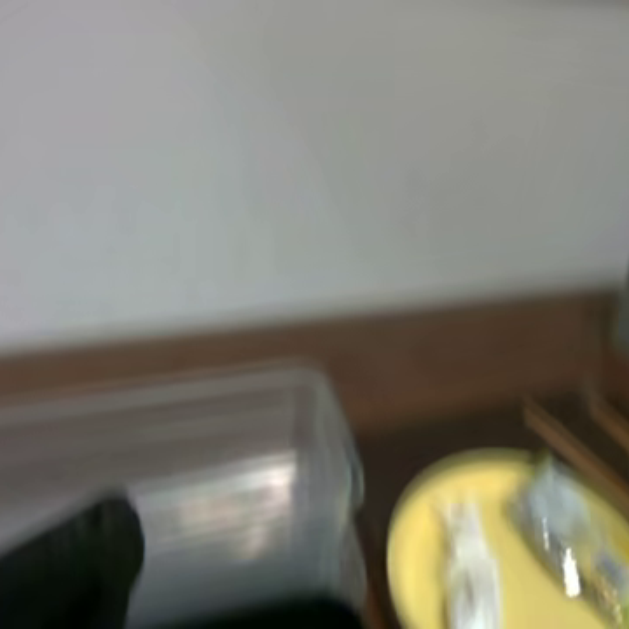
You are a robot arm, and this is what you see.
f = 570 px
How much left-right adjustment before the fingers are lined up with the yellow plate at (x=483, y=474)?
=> 2.6 in to the right
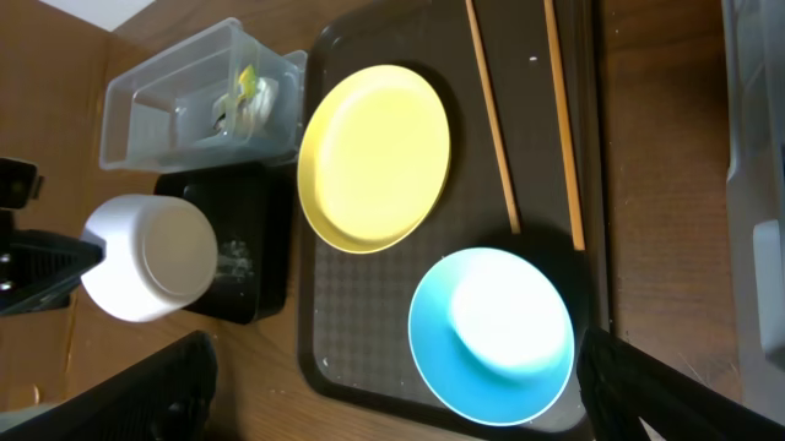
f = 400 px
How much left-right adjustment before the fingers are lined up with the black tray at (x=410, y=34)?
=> 0.7 in to the right
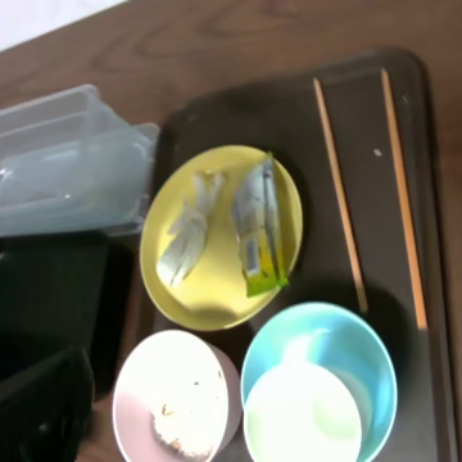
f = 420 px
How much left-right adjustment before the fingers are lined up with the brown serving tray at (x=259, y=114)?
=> 1.3 in to the left
